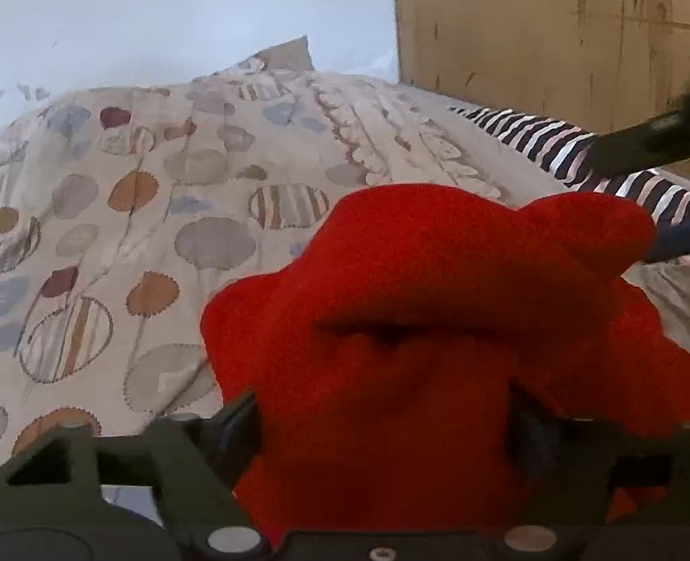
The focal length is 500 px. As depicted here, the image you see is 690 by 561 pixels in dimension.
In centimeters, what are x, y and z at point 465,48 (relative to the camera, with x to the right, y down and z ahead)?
(30.2, -59.6, 117.3)

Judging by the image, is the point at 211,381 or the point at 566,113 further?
the point at 566,113

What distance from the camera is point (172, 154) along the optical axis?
53.4 cm

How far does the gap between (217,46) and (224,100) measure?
78.2 cm

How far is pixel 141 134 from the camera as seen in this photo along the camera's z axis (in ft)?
1.829

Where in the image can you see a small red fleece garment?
(432, 320)

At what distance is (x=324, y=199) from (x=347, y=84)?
0.304 meters

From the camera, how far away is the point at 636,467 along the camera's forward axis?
0.254ft

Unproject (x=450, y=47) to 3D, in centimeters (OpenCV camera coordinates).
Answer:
(27.4, -62.6, 123.3)

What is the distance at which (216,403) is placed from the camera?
28.7cm

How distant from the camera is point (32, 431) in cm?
26.8

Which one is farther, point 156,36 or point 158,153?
point 156,36

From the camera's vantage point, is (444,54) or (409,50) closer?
(444,54)

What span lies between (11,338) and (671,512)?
1.404 feet

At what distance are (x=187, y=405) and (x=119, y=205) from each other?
10.77 inches

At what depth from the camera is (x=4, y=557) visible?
4.9 centimetres

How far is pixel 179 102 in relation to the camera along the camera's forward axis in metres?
0.638

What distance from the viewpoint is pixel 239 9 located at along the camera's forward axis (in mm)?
1261
